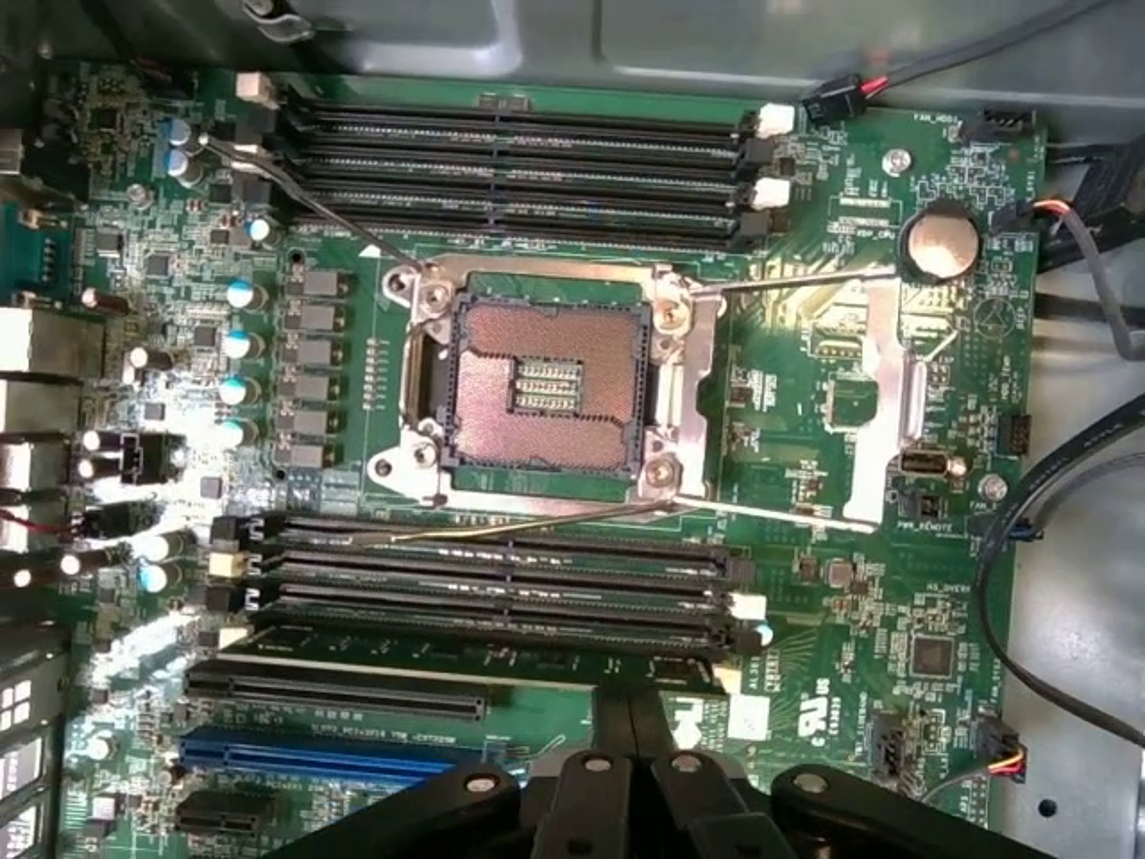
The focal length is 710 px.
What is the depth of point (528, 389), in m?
0.21
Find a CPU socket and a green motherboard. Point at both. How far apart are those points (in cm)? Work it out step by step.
CPU socket: pixel (523, 380), depth ≈ 21.2 cm
Green motherboard: pixel (872, 675), depth ≈ 21.1 cm
Gap in the image plane ≈ 13.8 cm
Depth gap = 21.2 - 21.1 = 0.1 cm
Straight-line distance = √(gap in the image plane² + depth gap²) = √(13.8² + 0.1²) = 13.8 cm
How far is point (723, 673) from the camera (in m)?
0.19
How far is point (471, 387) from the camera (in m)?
0.21
